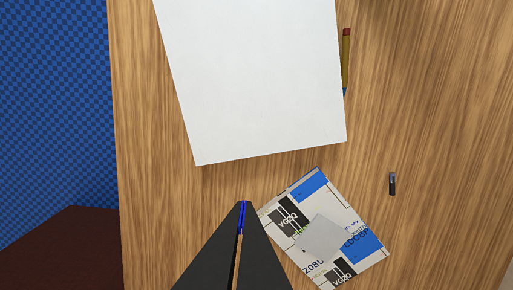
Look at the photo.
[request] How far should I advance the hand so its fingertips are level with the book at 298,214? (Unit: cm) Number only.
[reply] 27.7
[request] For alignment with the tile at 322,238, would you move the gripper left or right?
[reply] right
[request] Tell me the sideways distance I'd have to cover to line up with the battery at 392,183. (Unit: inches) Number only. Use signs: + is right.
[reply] 9.8
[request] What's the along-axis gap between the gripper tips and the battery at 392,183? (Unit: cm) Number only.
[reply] 28.5
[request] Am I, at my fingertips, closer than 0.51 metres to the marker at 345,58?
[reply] yep
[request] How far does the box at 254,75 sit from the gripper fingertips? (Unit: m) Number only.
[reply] 0.239
